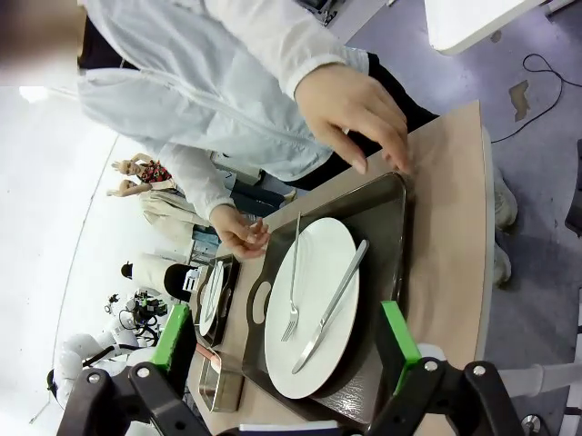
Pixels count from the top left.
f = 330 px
Of the surface at (195, 371) and the surface at (441, 72), which is a longer way from the camera? surface at (441, 72)
Along the camera's viewing axis, how much farther is the surface at (553, 233) than the surface at (405, 240), in mm? Number only. 540
From the camera's point of view, is the surface at (481, 264) more than 300 millimeters away? (yes/no) No.
Camera-to-surface at (267, 318) range, in mm? Number only. 562
Compute the depth of the surface at (89, 252) in camera coordinates. Report lengths in mm. Number only. 4420
